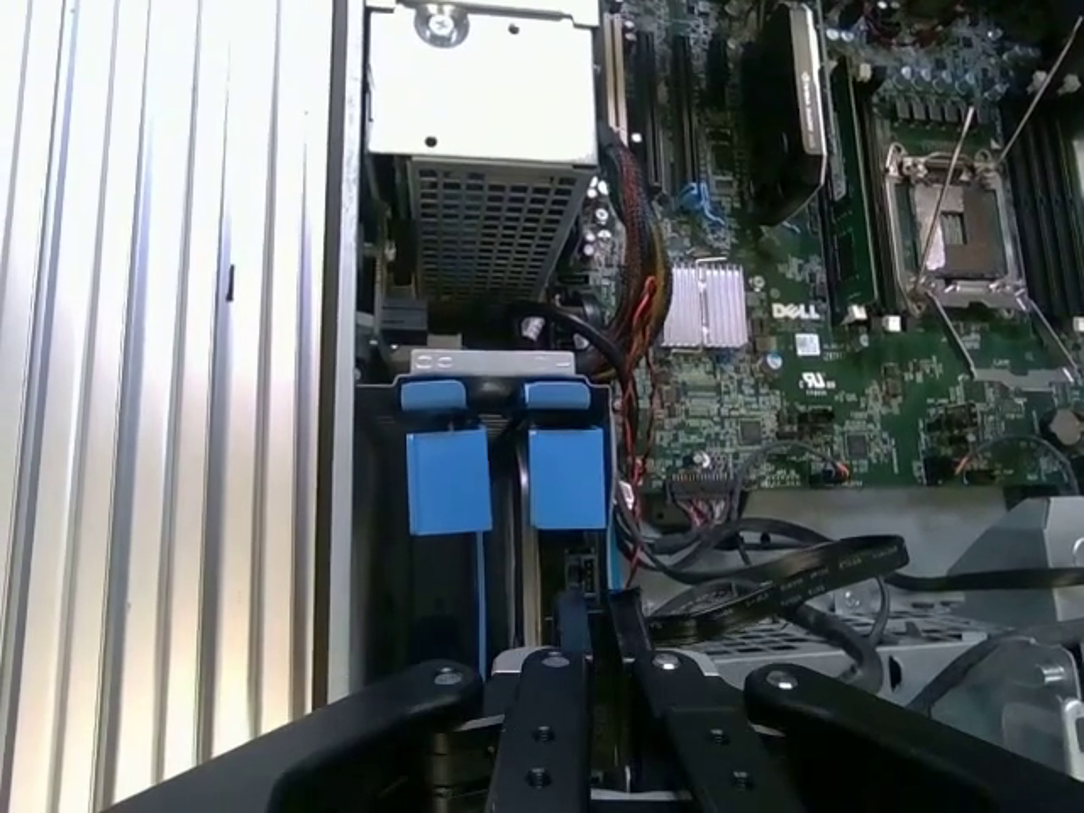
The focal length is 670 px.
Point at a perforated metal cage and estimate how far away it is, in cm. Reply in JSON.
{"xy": [495, 221], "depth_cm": 21.4}
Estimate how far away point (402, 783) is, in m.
0.093
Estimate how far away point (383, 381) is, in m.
0.192
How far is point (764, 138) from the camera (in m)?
0.324
